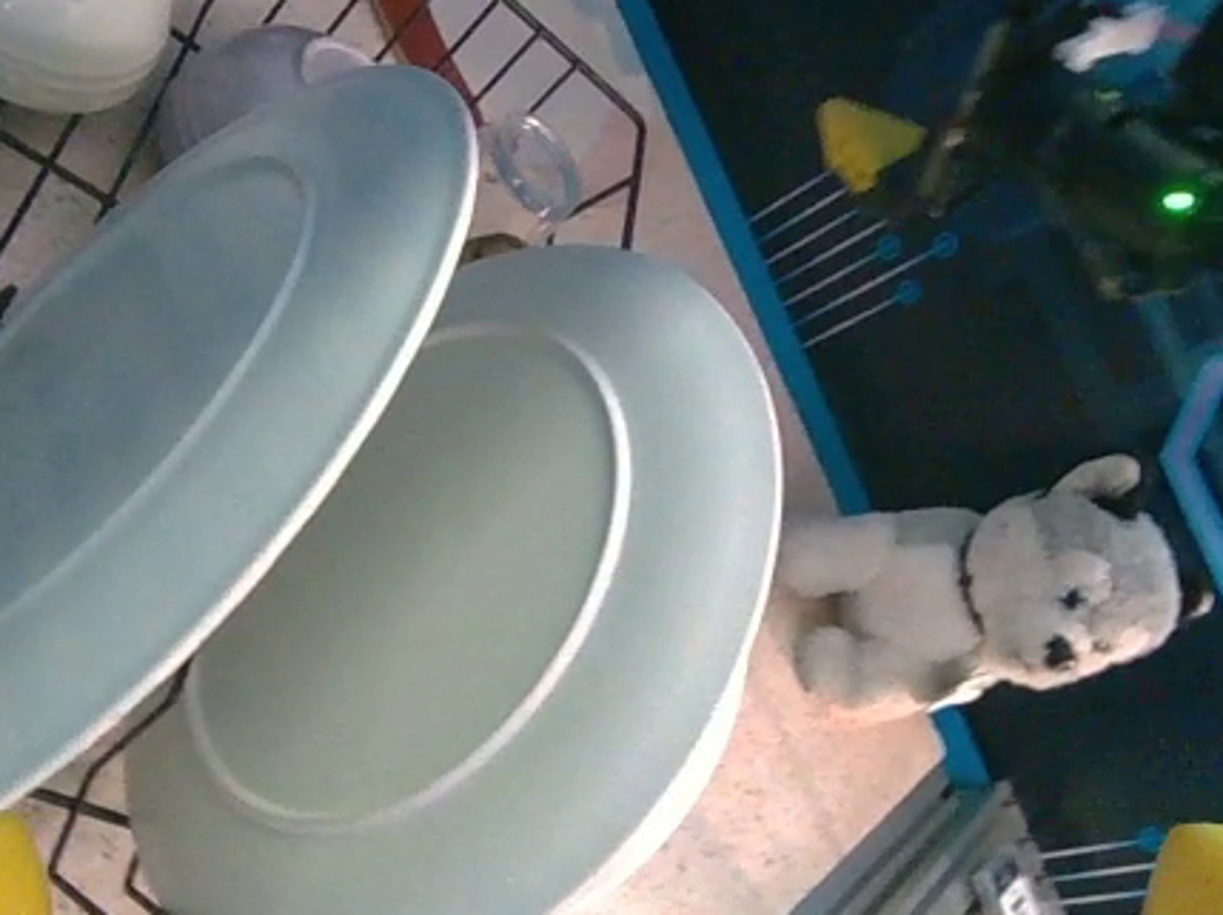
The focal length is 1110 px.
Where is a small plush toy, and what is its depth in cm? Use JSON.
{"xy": [1053, 588], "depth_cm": 59.7}
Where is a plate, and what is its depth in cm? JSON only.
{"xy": [166, 406], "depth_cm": 24.3}
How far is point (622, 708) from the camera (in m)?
0.28
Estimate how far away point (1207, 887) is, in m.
0.09
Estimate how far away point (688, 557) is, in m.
0.29
